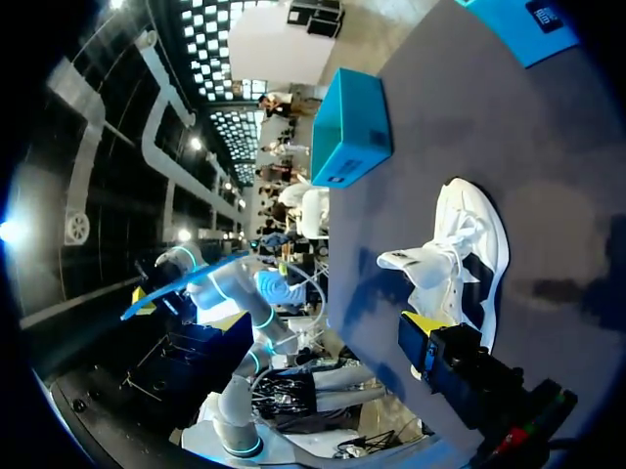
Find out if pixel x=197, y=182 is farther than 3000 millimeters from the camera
Yep.

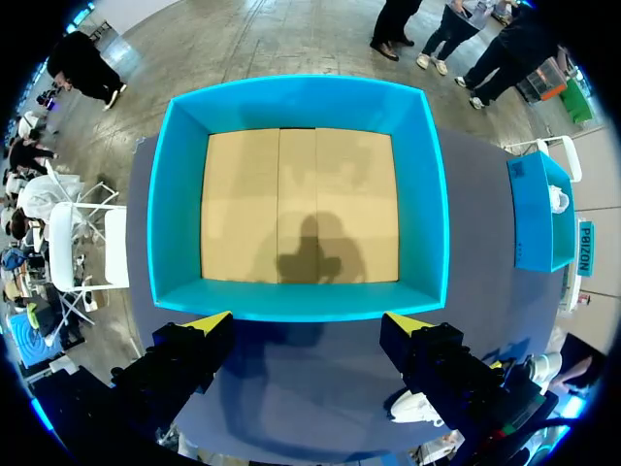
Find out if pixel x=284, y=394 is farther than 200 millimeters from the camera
Yep.

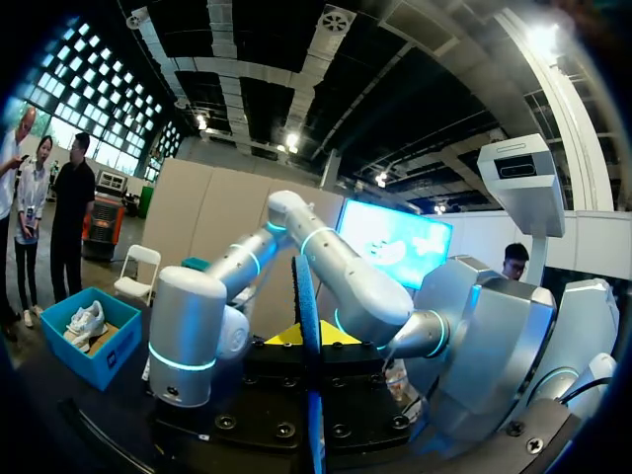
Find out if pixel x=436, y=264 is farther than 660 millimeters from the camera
Yep.

